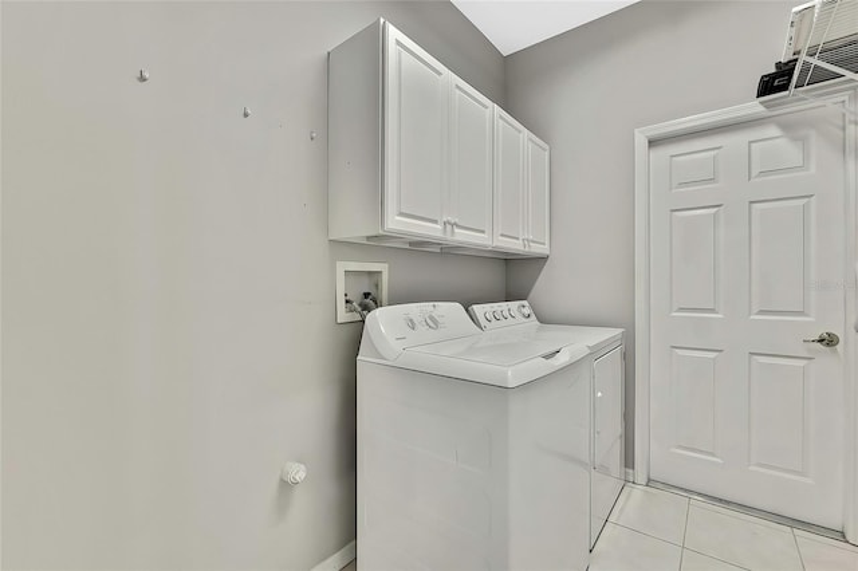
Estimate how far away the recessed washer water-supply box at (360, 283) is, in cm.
161.5
